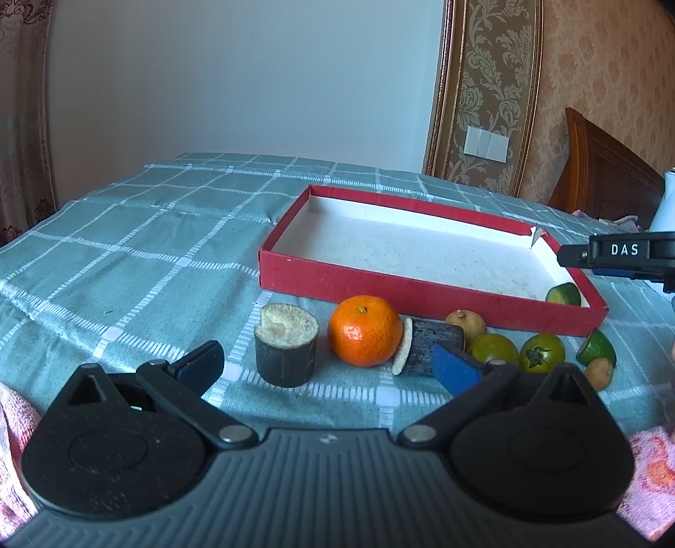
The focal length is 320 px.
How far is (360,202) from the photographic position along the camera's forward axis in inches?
15.04

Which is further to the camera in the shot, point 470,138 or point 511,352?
point 470,138

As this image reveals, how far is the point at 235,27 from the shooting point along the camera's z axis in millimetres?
663

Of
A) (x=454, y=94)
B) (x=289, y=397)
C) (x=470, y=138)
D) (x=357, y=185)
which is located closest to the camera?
(x=289, y=397)

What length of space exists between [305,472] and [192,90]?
3.135 ft

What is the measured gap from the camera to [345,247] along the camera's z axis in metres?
0.314

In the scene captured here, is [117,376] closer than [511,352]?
Yes

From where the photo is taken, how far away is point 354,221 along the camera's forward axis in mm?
372

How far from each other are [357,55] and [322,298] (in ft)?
2.624

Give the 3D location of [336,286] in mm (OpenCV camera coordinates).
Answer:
(6, 14, 225)

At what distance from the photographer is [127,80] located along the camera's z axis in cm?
67.0

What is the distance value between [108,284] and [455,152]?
927mm

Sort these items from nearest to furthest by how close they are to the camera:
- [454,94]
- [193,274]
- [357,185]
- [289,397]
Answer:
[289,397] → [193,274] → [357,185] → [454,94]

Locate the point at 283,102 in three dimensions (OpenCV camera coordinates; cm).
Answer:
(-12.5, -46.1, 79.3)

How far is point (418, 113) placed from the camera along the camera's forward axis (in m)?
0.819

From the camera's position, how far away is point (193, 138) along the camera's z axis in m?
0.807

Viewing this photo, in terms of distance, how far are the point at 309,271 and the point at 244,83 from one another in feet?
2.534

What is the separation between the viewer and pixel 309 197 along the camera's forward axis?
15.05 inches

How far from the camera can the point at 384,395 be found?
0.163 metres

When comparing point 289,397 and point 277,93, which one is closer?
point 289,397

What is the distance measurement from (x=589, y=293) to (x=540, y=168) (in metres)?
1.019

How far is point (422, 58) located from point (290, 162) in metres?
0.527

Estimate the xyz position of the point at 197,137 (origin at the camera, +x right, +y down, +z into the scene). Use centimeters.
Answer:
(-38.1, -37.7, 80.8)
